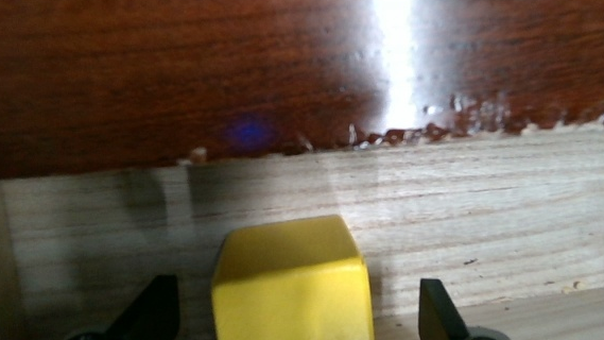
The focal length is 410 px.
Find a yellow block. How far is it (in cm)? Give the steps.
Location: (290, 288)
Edge pixels: (213, 315), (370, 302)
Size in the image = sqrt((370 - 213)**2 + (315 - 302)**2) = 158 px
Physical size ~ 4.9 cm
Distance = focal length * physical size / size in the image = 410 * 4.9 / 158 = 12.7 cm
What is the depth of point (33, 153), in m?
0.08
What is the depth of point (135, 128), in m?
0.08
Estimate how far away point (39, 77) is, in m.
0.08
